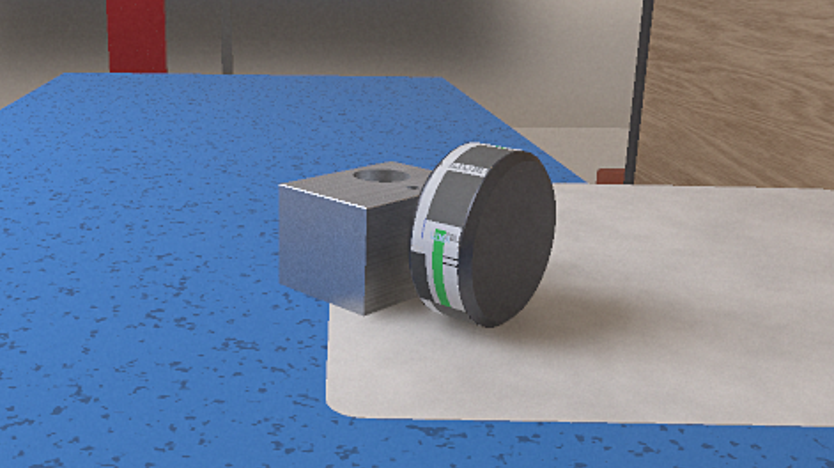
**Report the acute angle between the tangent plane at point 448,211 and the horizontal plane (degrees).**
~63 deg.

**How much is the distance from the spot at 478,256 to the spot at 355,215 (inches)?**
~3 inches.

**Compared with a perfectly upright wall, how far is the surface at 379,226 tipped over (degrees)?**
~0 deg.

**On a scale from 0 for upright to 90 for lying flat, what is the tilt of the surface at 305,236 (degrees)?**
~0 deg.

